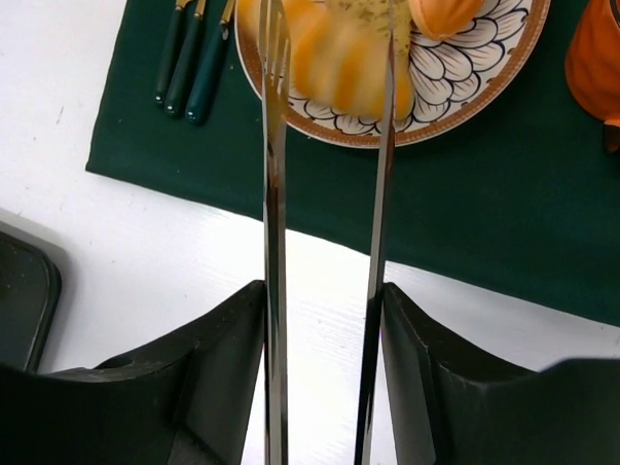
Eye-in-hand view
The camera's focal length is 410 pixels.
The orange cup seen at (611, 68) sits 20.2 cm from the camera.
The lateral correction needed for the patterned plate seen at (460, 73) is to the right.
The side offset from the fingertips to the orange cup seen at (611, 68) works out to 14.3 cm right.
